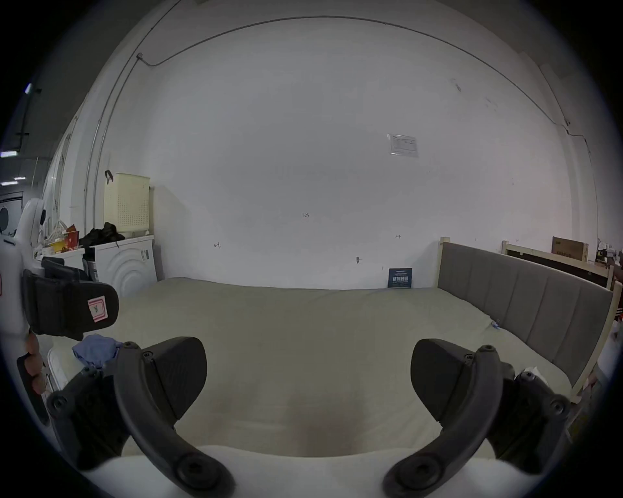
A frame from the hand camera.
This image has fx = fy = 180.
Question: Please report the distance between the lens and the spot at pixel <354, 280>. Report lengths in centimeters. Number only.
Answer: 117.1

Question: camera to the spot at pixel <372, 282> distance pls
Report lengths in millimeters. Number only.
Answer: 1166

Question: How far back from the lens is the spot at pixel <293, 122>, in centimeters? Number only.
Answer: 105.6

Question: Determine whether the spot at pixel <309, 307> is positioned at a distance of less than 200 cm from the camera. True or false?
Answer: true

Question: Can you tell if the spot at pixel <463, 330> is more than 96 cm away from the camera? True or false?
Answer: false

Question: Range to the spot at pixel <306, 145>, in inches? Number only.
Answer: 42.4

